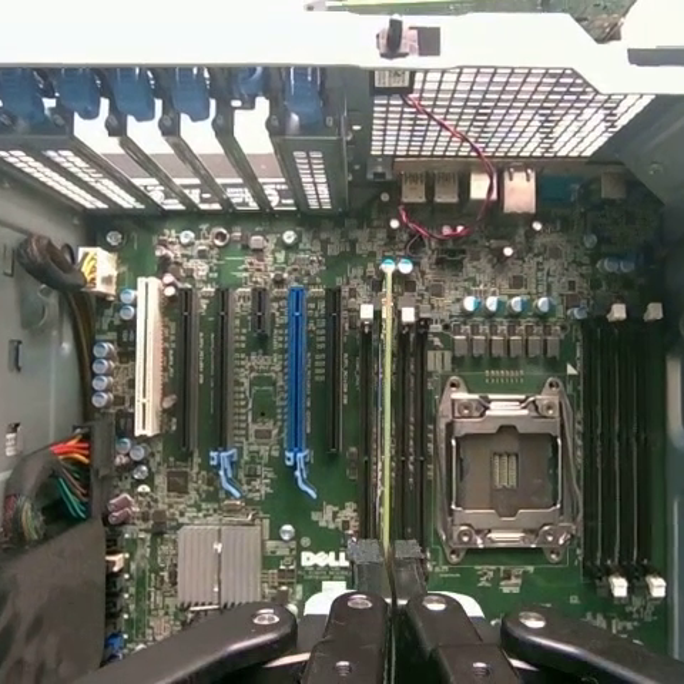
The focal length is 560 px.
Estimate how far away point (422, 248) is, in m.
0.319
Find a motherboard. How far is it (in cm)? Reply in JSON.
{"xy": [319, 384], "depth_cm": 31.7}
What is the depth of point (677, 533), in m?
0.305
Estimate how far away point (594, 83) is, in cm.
18.1
